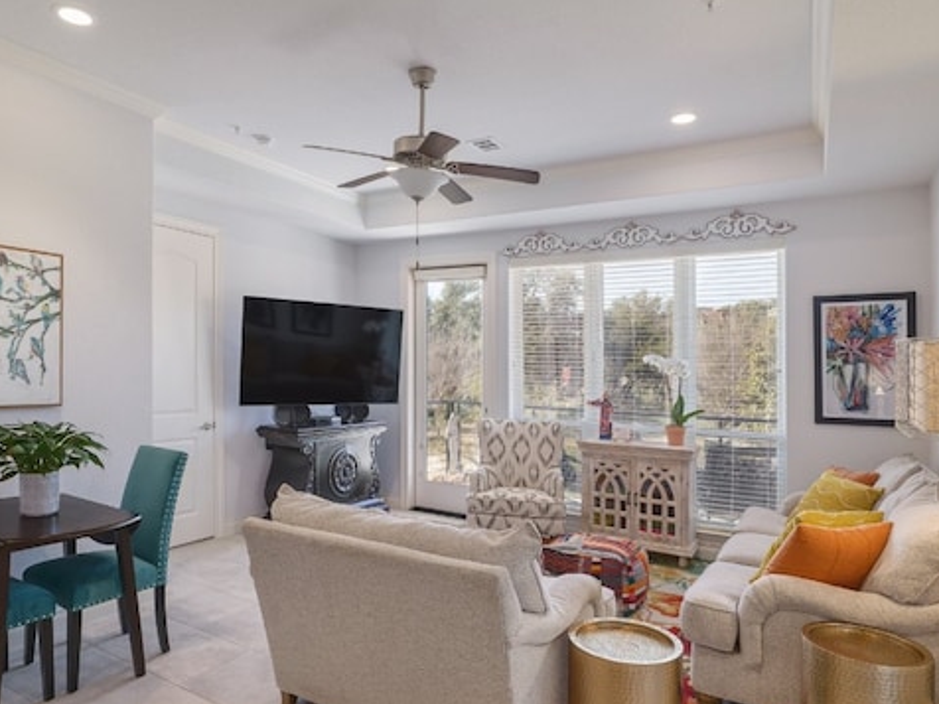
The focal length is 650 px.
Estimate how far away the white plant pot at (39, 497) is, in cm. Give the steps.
Opposite edges: (39, 473), (39, 517)
Real size ≈ 19.3 cm
Apparent size = 517 - 473 = 44 px
Distance = focal length × real size / apparent size = 650 × 19.3 / 44 = 285.1 cm
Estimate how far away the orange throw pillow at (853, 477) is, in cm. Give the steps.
Opposite edges: (828, 472), (879, 477)
Real size ≈ 29.7 cm
Apparent size = √((879 - 828)² + (477 - 472)²) = 51 px
Distance = focal length × real size / apparent size = 650 × 29.7 / 51 = 378.5 cm
